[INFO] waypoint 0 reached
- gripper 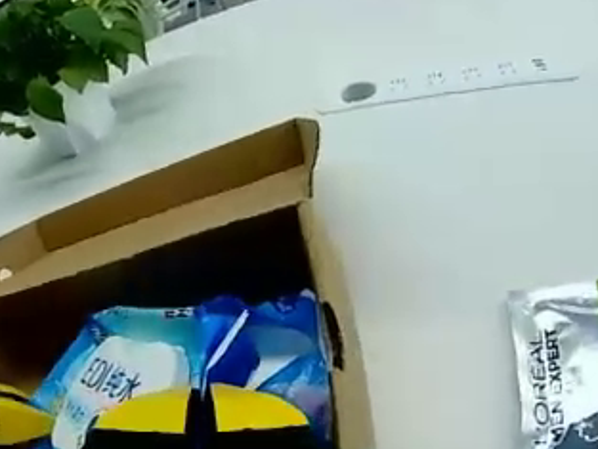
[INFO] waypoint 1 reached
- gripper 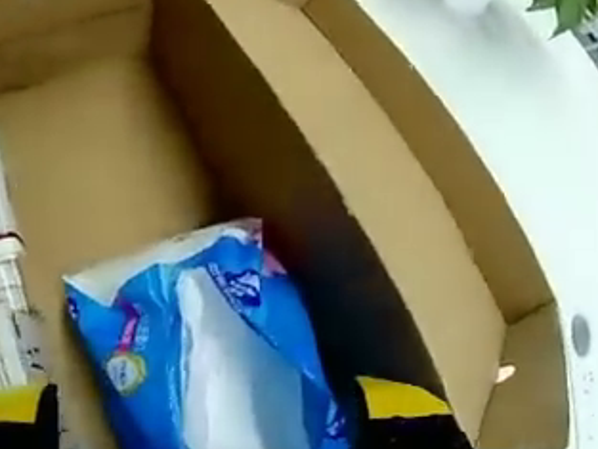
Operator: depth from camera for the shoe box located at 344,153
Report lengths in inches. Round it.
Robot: The shoe box located at 344,153 sits about 7 in away.
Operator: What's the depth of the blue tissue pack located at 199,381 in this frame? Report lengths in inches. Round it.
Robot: Its depth is about 5 in.
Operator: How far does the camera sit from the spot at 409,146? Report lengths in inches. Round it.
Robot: Close to 11 in.
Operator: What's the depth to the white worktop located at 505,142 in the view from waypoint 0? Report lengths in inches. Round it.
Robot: About 12 in from the camera.
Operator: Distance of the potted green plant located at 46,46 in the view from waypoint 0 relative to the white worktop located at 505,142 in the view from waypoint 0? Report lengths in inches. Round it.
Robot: Approximately 22 in.
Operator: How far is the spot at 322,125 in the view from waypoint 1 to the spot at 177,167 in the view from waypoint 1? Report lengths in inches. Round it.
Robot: I'd say 4 in.
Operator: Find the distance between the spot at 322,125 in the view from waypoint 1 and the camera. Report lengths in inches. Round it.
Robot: Its depth is about 7 in.
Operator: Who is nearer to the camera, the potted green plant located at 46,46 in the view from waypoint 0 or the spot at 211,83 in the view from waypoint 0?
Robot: The potted green plant located at 46,46 in the view from waypoint 0 is nearer the lens.
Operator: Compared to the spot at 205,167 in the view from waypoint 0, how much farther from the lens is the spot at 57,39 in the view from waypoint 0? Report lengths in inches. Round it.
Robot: The spot at 57,39 in the view from waypoint 0 sits 4 in further back.
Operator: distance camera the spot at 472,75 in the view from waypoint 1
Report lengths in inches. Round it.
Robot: Around 16 in.
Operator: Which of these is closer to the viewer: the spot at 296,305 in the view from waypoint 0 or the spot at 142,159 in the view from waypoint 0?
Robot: The spot at 296,305 in the view from waypoint 0, I think.
